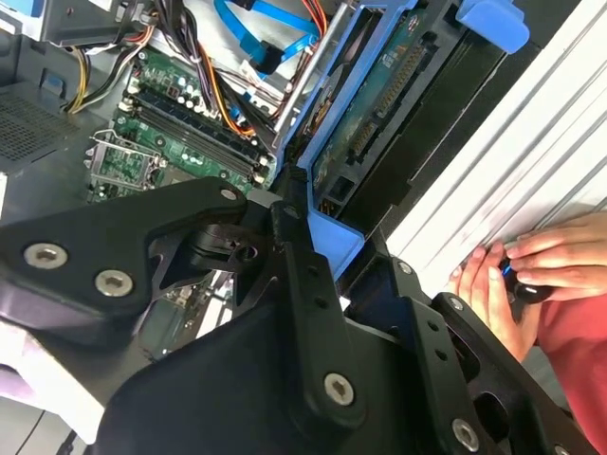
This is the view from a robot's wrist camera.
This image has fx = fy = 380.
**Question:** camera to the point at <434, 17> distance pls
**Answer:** 10.4 cm.

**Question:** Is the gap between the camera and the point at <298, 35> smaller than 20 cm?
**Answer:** No.

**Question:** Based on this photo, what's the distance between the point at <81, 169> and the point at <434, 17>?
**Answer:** 39.6 cm.

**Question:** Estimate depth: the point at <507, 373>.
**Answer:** 9.5 cm.

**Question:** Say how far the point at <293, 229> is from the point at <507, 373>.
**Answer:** 6.7 cm.

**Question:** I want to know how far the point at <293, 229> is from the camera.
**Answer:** 10.7 cm.

